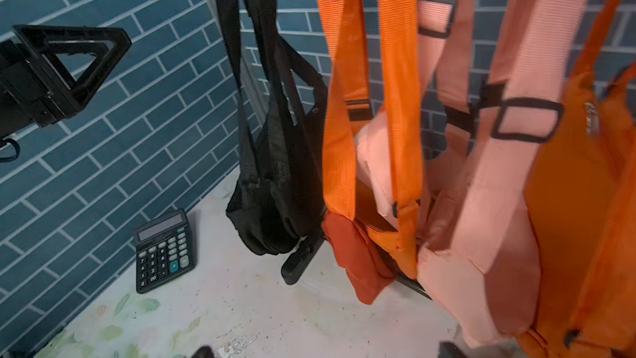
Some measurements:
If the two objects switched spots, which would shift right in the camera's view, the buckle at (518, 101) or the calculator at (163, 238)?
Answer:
the calculator
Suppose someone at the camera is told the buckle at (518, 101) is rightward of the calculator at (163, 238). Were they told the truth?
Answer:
yes
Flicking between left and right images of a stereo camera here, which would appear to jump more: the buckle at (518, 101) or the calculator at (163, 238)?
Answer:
the buckle
